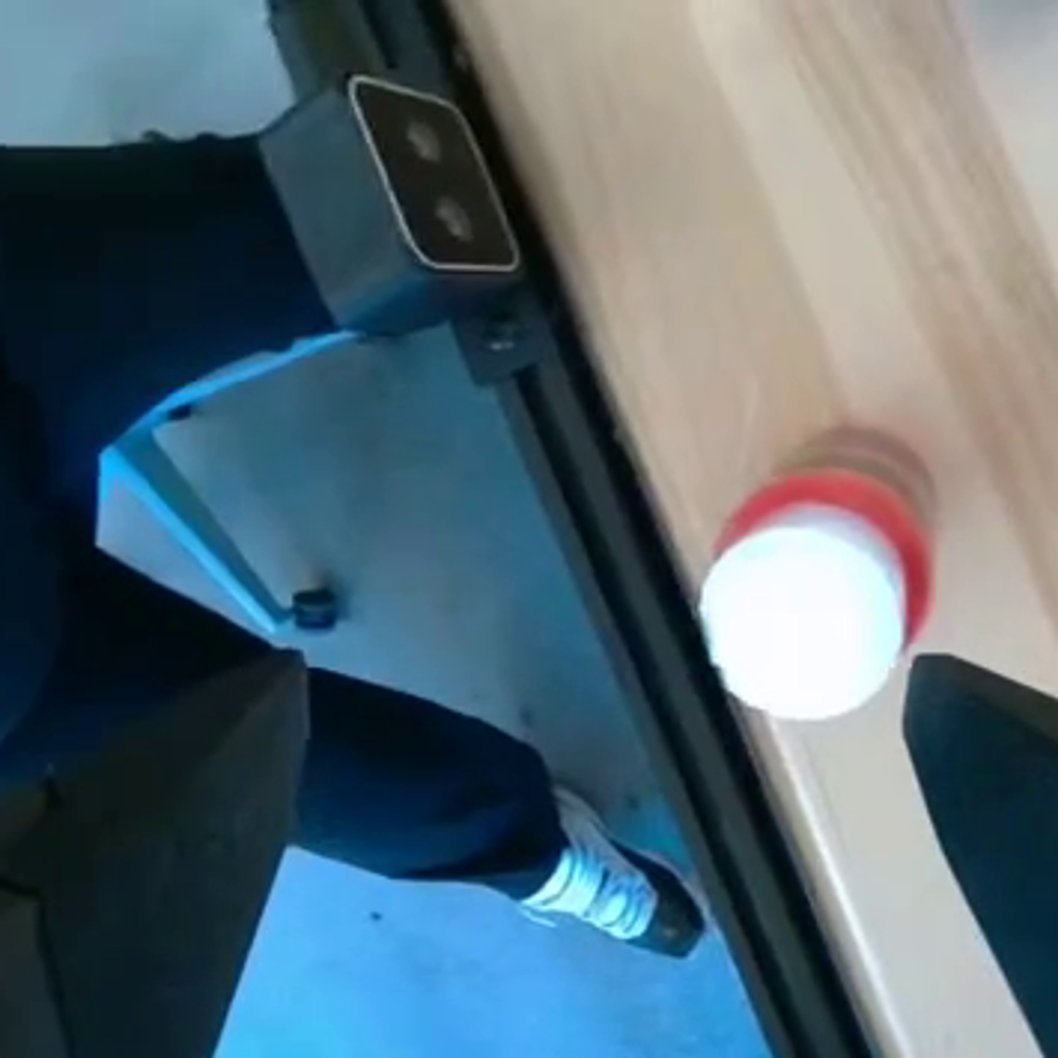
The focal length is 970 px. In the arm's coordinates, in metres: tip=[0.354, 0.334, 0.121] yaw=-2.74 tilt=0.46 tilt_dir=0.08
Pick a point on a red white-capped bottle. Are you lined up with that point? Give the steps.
Red white-capped bottle: at (815, 606)
Spot straight below the gripper: (694, 620)
Offset right in the picture ≈ 0.016 m
Offset up in the picture ≈ 0.004 m
Picture right, in the arm's axes = (cos(yaw), sin(yaw)) = (cos(-2.74), sin(-2.74)) = (-0.920, -0.391)
Picture up, in the arm's axes = (-sin(yaw), cos(yaw)) = (0.391, -0.920)
Move = offset right × picture right + offset up × picture up = 0.016 × (-0.920, -0.391) + 0.004 × (0.391, -0.920) = (-0.013, -0.010) m
Target = tip + move = (0.354, 0.334) + (-0.013, -0.010) = (0.341, 0.324) m
Length of the move = √((-0.013)² + (-0.010)²) = 0.016 m
Lined up (within 0.02 m)? 0.016 < 0.02, so yes
